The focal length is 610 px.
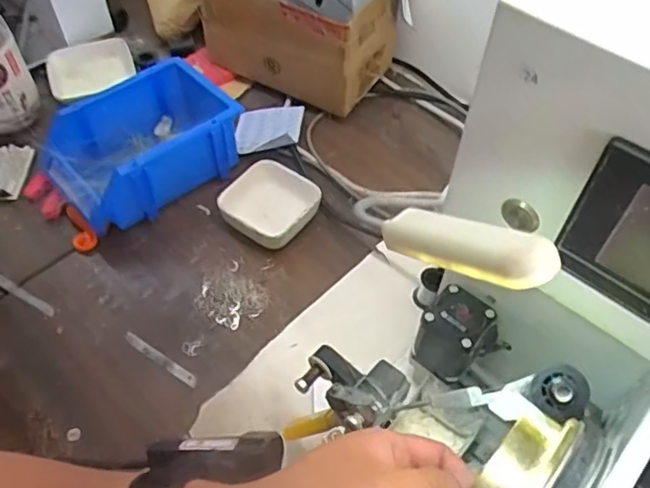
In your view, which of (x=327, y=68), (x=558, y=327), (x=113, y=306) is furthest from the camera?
(x=327, y=68)

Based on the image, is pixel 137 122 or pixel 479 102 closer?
pixel 479 102

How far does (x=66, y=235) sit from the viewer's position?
1.980ft

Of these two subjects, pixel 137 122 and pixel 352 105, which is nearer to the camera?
pixel 137 122

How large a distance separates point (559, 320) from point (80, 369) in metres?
0.387

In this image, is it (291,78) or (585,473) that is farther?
(291,78)

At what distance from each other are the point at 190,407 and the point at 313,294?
15.1 cm

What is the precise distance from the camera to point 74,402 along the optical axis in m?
0.497

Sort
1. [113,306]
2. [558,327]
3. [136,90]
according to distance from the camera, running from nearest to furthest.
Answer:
[558,327], [113,306], [136,90]

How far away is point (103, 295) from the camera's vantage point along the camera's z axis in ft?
1.854

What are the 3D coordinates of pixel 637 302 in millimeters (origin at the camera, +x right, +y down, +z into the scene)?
(154, 29, 301)

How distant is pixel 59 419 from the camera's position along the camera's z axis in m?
0.491

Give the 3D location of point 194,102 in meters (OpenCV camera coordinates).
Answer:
(-0.142, -0.154, 0.666)

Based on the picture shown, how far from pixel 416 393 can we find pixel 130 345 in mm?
251

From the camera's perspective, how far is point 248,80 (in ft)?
2.464

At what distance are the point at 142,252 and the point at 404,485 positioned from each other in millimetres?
373

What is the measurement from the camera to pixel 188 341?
53.9 cm

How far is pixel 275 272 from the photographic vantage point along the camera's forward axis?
1.947 feet

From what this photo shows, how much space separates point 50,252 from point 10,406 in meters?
0.158

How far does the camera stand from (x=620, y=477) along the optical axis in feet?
0.893

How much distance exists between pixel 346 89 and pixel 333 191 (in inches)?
5.33

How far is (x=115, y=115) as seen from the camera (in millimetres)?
650

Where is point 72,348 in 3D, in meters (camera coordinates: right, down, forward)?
(-0.220, 0.091, 0.531)
